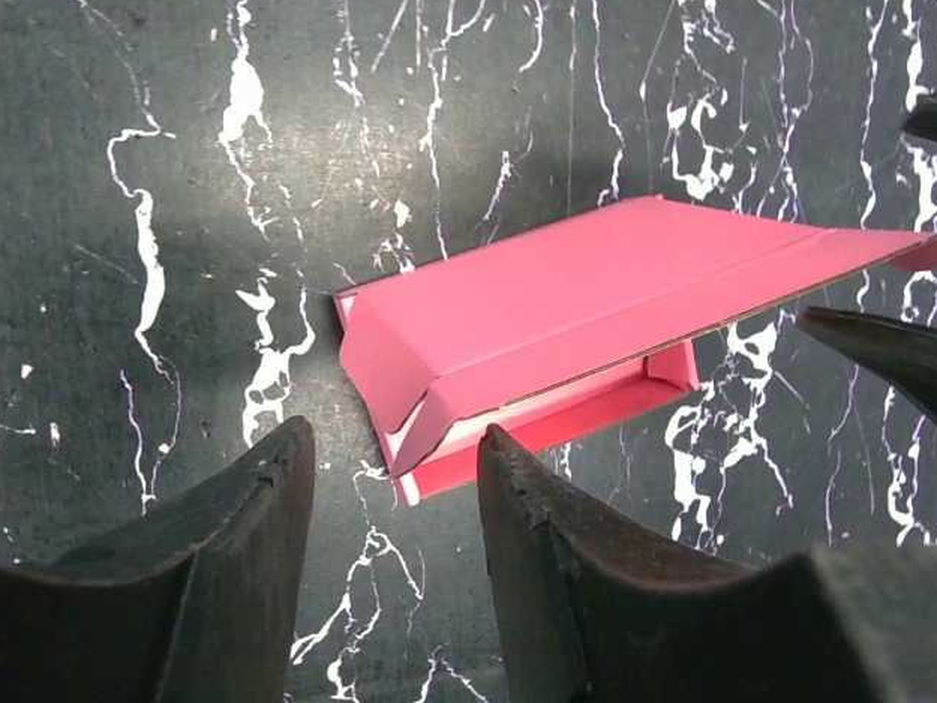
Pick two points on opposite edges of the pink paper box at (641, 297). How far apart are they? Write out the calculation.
Actual span ~ 8.4 cm
Edges: (605, 207), (680, 395)
Apparent span = sqrt((680 - 605)**2 + (395 - 207)**2) = 202 px
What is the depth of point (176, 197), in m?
0.223
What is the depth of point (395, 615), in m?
0.276
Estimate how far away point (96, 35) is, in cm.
20.8
